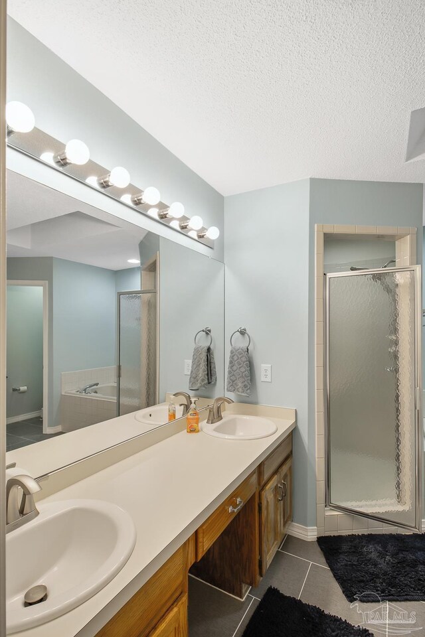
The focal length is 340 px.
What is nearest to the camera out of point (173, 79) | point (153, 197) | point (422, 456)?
point (173, 79)

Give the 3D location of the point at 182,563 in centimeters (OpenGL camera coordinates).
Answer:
(-9, -75, -103)

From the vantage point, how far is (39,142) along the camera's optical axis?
3.81 ft

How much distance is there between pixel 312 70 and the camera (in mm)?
1315

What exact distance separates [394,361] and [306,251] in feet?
2.89

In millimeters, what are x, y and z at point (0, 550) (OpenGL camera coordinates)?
(-252, -276, -402)

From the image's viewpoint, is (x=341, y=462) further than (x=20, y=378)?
Yes

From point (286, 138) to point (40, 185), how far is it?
49.5 inches

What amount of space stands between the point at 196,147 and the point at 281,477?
6.42ft

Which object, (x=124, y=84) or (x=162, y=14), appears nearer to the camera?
(x=162, y=14)

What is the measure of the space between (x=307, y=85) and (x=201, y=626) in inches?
94.9

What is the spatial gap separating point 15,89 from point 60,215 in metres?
0.41

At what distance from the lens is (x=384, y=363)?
212 centimetres

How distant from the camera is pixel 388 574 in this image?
1.84m

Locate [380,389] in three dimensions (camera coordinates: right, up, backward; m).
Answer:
(1.07, -0.45, -2.14)

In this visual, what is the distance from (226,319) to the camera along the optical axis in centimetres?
252

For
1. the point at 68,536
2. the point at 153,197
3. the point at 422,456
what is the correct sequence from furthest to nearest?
the point at 422,456 > the point at 153,197 > the point at 68,536

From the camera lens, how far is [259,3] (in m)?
1.05

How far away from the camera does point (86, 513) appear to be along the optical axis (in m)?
1.05

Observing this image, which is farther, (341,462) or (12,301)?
(341,462)

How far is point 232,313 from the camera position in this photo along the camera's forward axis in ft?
8.18

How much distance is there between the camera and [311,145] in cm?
184

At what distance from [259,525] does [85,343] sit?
124 cm
